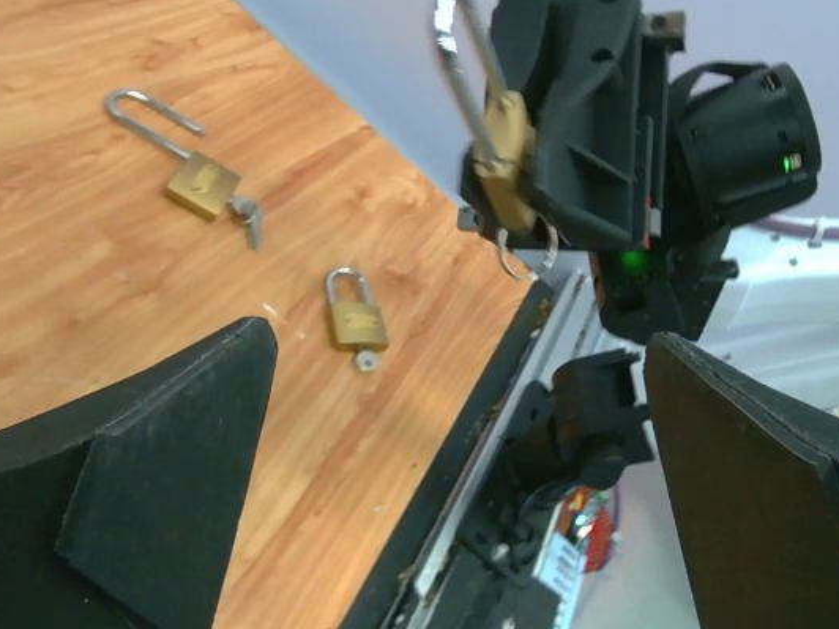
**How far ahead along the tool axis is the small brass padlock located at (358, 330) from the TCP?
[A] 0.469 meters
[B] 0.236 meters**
[B]

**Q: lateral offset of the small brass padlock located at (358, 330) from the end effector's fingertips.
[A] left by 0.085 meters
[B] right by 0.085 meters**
[A]

